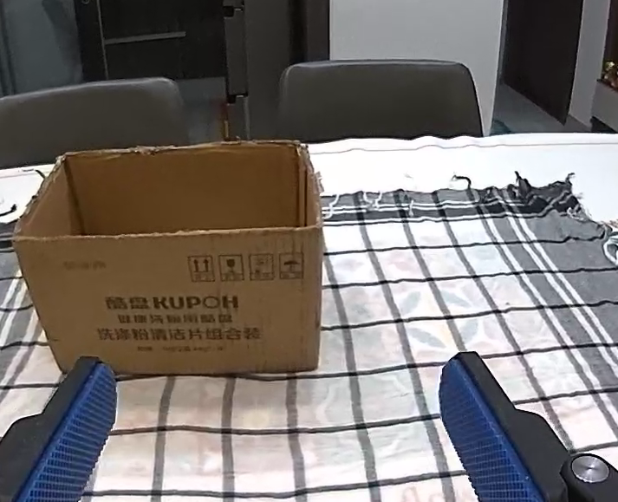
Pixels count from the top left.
In the comparison between the plaid cloth at [309, 492] and the spot at pixel [123, 370], the closer to the camera is the plaid cloth at [309, 492].
From where the picture was taken, the spot at pixel [309, 451] is about 38.5 centimetres away.
The distance of the spot at pixel [309, 451] from the plaid cloth at [309, 492] is about 3.6 centimetres.
The estimated depth of the spot at pixel [229, 55] from the camera is 179.7 centimetres.
The camera's distance to the spot at pixel [176, 354] comes out to 42.8 centimetres.
The 3D distance between the spot at pixel [212, 15] and the spot at pixel [123, 370] comes to 332.0 centimetres.
